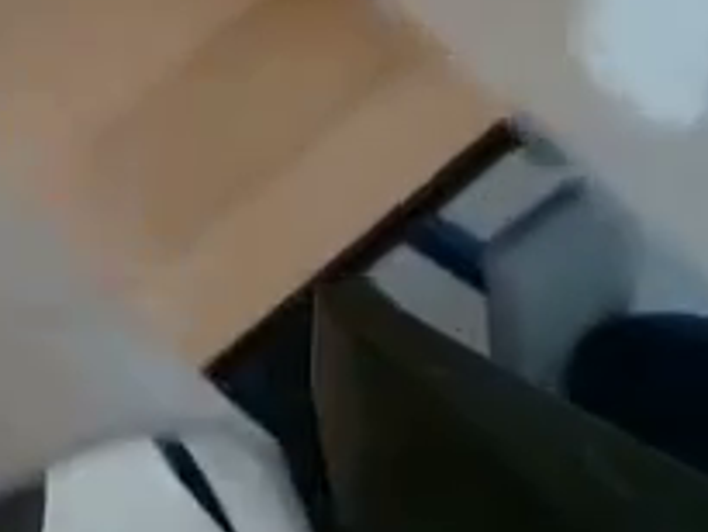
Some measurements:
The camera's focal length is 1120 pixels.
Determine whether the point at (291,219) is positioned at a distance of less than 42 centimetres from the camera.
yes

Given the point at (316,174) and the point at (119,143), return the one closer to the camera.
the point at (119,143)

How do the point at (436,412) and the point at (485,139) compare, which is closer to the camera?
the point at (436,412)

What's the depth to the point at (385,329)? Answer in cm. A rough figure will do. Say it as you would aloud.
nine centimetres

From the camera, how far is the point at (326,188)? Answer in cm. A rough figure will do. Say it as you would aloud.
twenty-five centimetres

